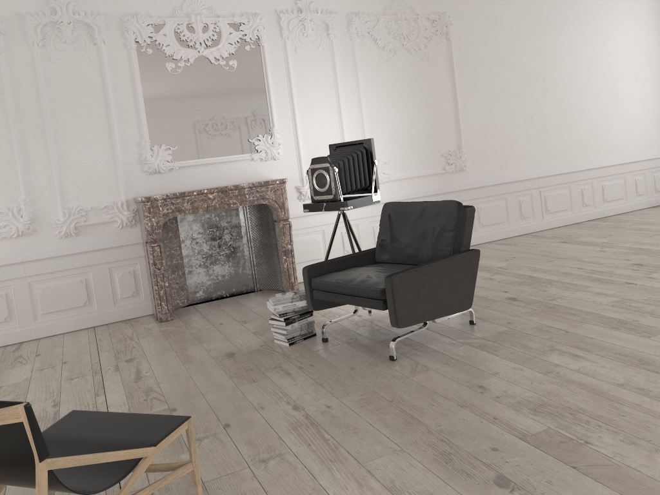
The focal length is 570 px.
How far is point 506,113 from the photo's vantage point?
25.5ft

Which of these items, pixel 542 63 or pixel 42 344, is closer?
pixel 42 344

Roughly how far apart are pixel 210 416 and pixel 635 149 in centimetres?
817

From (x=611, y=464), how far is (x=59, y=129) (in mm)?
5326

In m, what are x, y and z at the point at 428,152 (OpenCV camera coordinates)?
(1.28, -1.23, 7.30)

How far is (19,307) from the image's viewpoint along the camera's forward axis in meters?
5.53

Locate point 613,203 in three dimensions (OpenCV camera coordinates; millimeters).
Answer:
(4364, -682, 8745)

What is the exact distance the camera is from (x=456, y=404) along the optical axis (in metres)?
3.11

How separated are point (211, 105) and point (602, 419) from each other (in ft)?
15.9

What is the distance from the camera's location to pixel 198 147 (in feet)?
20.0

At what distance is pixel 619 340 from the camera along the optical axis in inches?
146

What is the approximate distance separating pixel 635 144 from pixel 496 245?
3330 millimetres

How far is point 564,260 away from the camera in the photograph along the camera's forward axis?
6.13 m

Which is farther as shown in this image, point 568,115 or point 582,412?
point 568,115

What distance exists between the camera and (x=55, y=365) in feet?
15.5

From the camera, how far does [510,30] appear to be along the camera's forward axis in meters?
7.68

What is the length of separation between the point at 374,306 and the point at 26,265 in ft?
11.9

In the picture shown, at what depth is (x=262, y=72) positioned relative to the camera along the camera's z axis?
631 centimetres

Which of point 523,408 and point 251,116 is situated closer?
point 523,408

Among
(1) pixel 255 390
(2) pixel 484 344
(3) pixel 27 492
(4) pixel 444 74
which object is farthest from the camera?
(4) pixel 444 74

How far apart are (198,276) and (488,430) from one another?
165 inches

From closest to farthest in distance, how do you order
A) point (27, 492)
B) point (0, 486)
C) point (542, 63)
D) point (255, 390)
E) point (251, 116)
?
point (0, 486)
point (27, 492)
point (255, 390)
point (251, 116)
point (542, 63)

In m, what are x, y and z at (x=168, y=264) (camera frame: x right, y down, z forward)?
(-1.70, 0.18, 6.03)
